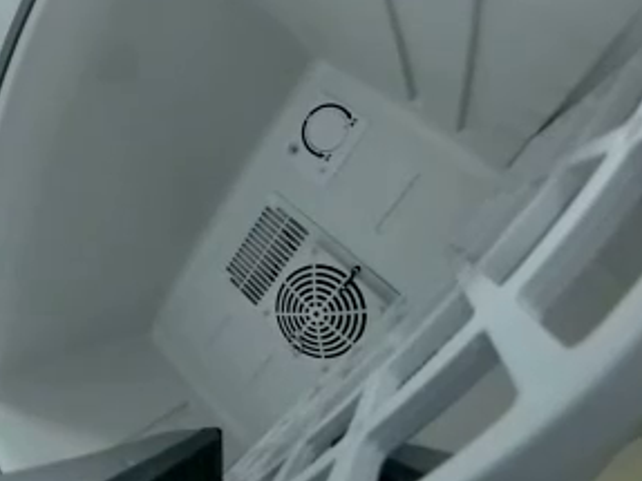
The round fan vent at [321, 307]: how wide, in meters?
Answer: 0.078 m
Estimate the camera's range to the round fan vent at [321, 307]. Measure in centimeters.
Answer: 27.1 cm
